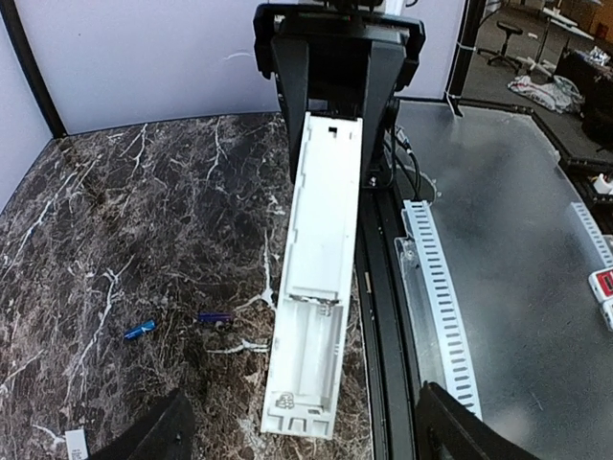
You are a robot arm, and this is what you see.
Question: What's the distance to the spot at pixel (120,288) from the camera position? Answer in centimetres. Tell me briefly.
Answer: Its depth is about 39.9 centimetres.

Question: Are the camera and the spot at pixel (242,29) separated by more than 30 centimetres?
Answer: yep

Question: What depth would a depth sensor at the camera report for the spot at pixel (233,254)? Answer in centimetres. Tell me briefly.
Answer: Around 43.4 centimetres.

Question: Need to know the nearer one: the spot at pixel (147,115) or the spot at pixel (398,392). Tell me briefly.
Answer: The spot at pixel (398,392) is in front.

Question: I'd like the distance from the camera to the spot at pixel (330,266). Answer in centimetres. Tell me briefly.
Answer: Around 13.5 centimetres.

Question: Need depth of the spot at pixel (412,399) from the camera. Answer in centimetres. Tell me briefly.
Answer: I'd estimate 31.0 centimetres.

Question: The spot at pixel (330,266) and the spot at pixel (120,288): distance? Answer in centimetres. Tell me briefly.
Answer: Just about 37.3 centimetres.

